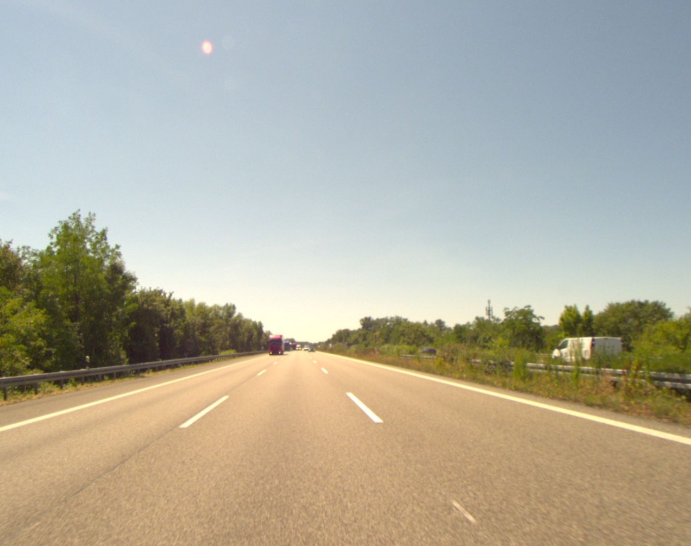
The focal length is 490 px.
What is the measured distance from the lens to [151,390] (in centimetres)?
1864

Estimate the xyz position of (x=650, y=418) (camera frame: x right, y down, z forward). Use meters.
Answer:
(5.86, 2.86, 9.93)

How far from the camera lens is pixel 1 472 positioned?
6118mm

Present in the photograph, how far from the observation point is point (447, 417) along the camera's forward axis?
10.5 meters

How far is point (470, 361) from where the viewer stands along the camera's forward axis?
2319 centimetres

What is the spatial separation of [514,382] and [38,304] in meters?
24.9

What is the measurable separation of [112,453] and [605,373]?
441 inches

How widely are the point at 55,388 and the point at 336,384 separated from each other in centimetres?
1319

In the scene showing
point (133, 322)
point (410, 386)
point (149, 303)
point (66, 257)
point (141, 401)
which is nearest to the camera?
point (141, 401)

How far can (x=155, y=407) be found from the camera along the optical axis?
13.2m

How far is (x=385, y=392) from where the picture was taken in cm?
1607

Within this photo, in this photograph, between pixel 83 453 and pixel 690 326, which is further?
pixel 690 326

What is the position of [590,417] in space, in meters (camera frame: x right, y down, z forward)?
(4.90, 2.98, 10.24)

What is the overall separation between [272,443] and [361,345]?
5899cm

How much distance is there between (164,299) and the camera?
1692 inches

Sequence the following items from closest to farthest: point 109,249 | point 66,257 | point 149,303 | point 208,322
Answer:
point 66,257 < point 109,249 < point 149,303 < point 208,322

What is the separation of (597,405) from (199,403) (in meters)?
10.2

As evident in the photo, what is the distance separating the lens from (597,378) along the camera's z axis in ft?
44.0

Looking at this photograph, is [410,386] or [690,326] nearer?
[410,386]

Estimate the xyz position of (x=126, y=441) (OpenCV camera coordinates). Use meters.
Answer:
(-3.99, 3.03, 8.25)

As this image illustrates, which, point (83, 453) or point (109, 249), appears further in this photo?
point (109, 249)

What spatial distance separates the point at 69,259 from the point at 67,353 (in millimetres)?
5278

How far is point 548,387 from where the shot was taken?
1531 centimetres
